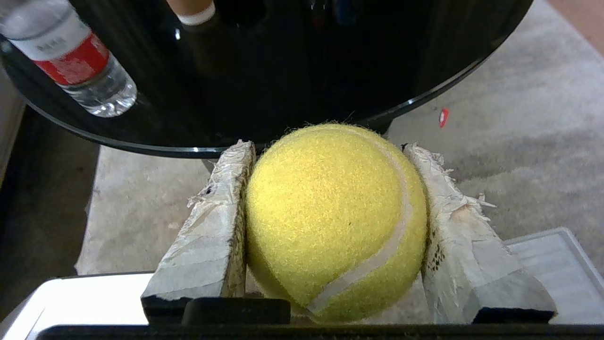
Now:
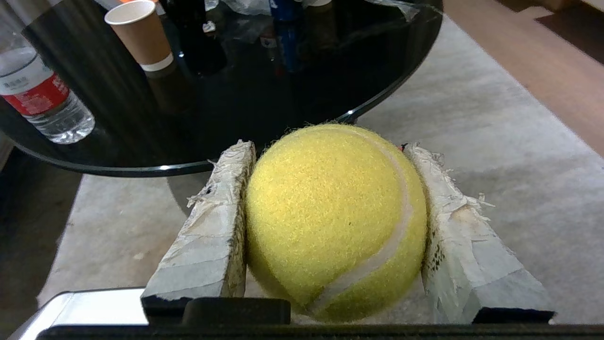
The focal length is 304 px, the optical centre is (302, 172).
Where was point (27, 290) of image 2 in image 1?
[64, 259]
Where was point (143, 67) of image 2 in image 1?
[181, 19]
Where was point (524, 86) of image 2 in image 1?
[587, 37]
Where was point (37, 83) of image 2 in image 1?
[74, 45]
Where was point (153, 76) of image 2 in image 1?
[192, 30]
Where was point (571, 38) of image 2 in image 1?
out of view
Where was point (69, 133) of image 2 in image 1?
[110, 104]
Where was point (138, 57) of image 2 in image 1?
[176, 7]
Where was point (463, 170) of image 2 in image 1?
[516, 135]
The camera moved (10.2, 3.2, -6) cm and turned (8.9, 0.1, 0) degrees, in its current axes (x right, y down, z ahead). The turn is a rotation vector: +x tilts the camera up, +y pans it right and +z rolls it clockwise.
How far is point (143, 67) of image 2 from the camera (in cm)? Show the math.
Match in image 1: (181, 19)
Lens distortion: small
Corrected for the turn = (181, 19) rotated by (-8.9, -0.1, 0) degrees = (188, 74)
Parallax in x = 188 − 143 = 45 px
Pixels from centre = 188 − 302 = -114 px
Depth = (focal length × move right − pixels from centre × move ahead) ÷ parallax = (304 × 10.2 − (-114) × (-6)) ÷ 45 = (3100.8 − 684) ÷ 45 = 2416.8 ÷ 45 = 53.7 cm
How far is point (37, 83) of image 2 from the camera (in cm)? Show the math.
Match in image 1: (74, 45)
Lens distortion: small
Corrected for the turn = (74, 45) rotated by (-8.9, -0.1, 0) degrees = (85, 97)
Parallax in x = 85 − 37 = 48 px
Pixels from centre = 85 − 302 = -217 px
Depth = (focal length × move right − pixels from centre × move ahead) ÷ parallax = (304 × 10.2 − (-217) × (-6)) ÷ 48 = (3100.8 − 1302) ÷ 48 = 1798.8 ÷ 48 = 37.5 cm
